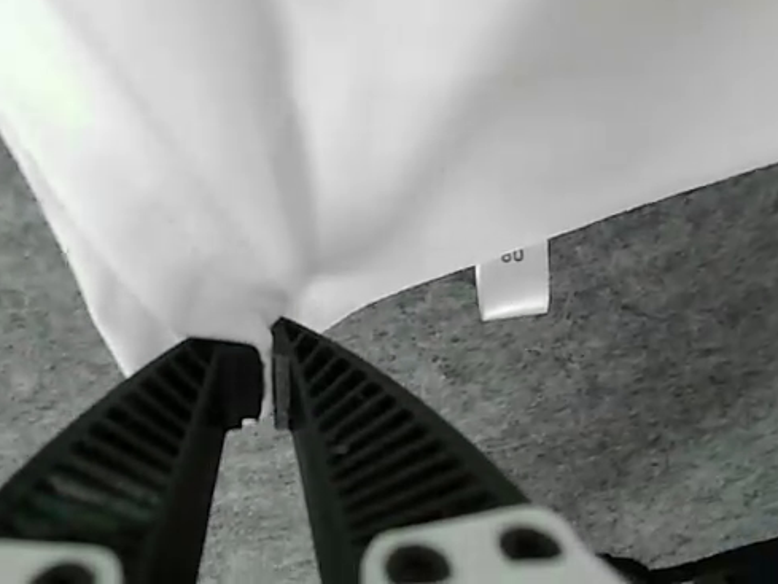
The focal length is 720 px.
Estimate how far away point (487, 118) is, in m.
0.12
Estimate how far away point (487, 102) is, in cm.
12.0
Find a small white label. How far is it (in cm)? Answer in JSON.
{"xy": [513, 282], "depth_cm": 14.9}
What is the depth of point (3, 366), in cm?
15.3
